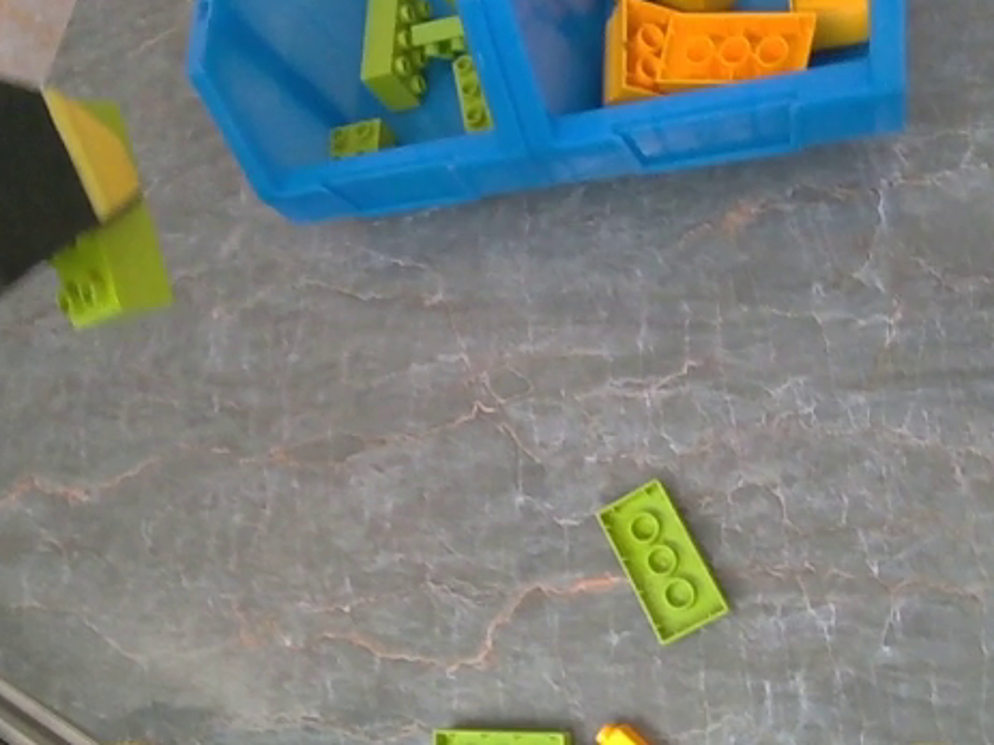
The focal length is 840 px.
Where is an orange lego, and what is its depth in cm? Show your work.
Location: (713, 46)
Edges: (667, 54), (810, 46)
Size in pixels = sqrt((810 - 667)^2 + (54 - 46)^2) = 143 px
Real size: about 6.1 cm
Distance = focal length * real size / size in pixels = 840 * 6.1 / 143 = 35.8 cm
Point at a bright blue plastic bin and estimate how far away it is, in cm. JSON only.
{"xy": [273, 35], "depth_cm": 42.7}
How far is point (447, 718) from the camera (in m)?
0.395
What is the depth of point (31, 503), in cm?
54.0
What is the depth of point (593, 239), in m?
0.412
